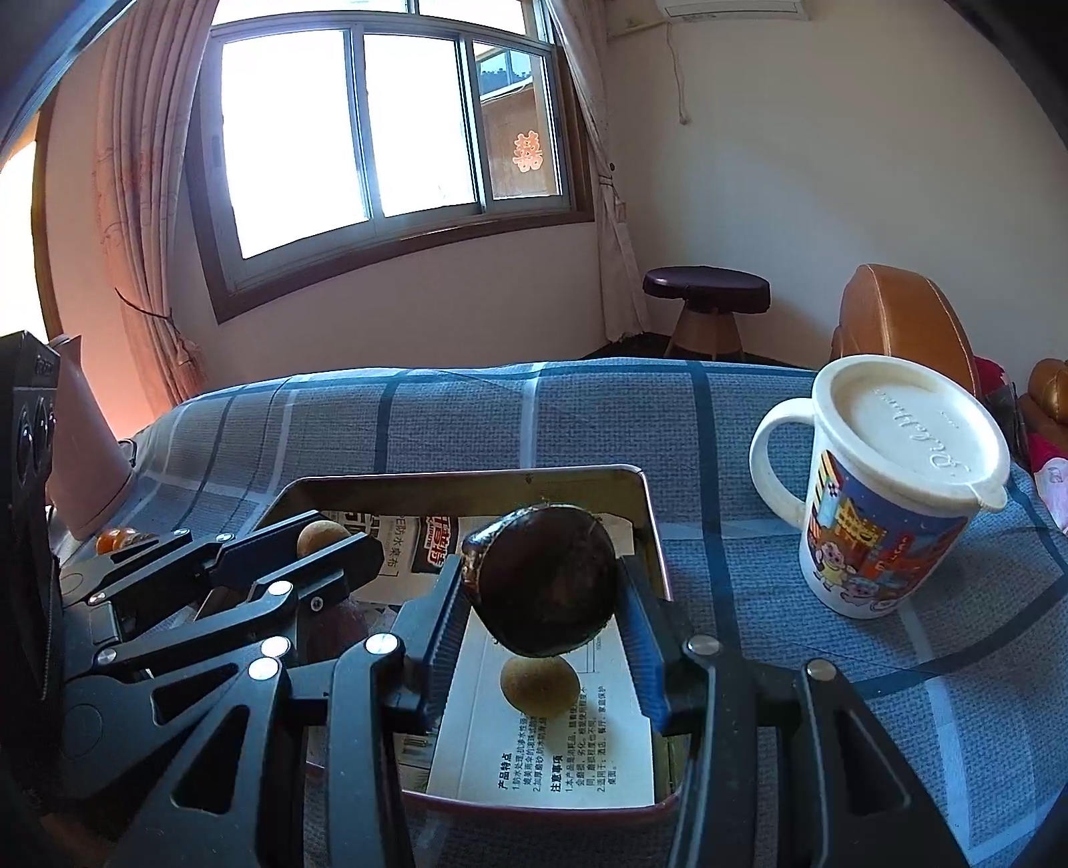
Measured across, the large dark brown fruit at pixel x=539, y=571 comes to 40 millimeters.
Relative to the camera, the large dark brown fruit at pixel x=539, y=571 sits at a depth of 100 millimeters.
